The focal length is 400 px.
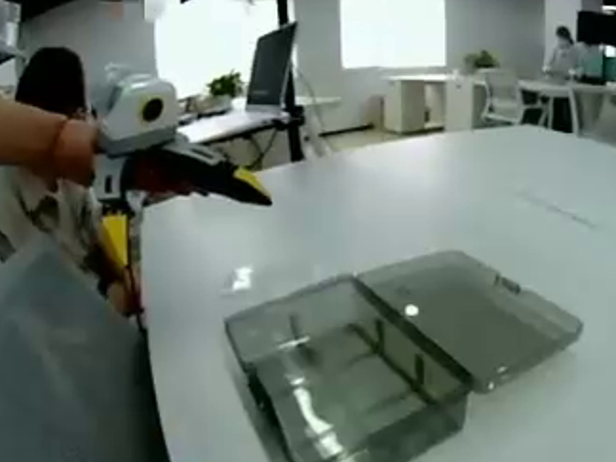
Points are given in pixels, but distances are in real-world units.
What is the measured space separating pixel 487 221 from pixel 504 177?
0.223 meters

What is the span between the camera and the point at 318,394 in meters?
0.278

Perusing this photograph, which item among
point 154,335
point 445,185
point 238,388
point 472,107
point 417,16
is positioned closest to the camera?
point 238,388

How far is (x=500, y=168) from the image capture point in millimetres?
742

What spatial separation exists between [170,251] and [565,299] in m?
0.529

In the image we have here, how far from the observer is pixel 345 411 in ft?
0.845

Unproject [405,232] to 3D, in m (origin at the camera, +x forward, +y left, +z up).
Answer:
(0.507, -0.125, -0.002)

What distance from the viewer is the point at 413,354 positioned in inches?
10.43

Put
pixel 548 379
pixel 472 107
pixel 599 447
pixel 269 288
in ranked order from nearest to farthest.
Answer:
pixel 599 447 → pixel 548 379 → pixel 269 288 → pixel 472 107

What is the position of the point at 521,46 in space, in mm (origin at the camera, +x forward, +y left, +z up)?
(5471, -3187, 3210)

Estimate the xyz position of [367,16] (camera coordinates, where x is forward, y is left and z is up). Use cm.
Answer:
(487.4, -58.6, 291.5)

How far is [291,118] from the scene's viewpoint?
3.268 ft

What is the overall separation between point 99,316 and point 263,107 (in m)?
0.833

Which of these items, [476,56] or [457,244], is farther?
[476,56]

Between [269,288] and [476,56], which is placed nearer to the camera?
[269,288]

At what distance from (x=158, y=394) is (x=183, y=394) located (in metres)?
0.026

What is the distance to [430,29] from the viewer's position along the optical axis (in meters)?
5.115

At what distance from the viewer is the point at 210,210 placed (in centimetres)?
73.7

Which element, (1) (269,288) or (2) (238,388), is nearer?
(2) (238,388)

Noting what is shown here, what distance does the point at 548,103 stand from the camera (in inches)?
118.16

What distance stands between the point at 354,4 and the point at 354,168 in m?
4.913

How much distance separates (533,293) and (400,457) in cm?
18.1

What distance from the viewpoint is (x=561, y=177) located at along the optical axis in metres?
0.663
